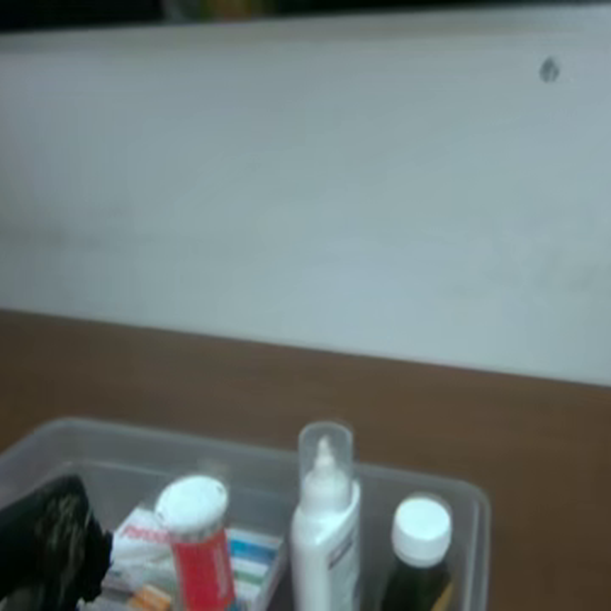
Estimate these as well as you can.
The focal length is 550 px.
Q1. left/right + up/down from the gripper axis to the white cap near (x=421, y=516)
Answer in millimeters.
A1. right 34 millimeters and down 152 millimeters

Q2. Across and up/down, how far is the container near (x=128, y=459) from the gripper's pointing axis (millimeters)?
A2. left 170 millimeters and down 203 millimeters

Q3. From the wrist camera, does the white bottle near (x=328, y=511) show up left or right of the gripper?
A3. left

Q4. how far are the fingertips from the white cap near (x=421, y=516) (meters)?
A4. 0.213 meters

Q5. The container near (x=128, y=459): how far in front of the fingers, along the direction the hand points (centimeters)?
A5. 24.9 centimeters

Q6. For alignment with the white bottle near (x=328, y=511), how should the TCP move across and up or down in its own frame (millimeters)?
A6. left 16 millimeters and down 163 millimeters

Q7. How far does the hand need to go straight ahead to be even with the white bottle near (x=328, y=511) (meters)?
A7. 0.160 meters

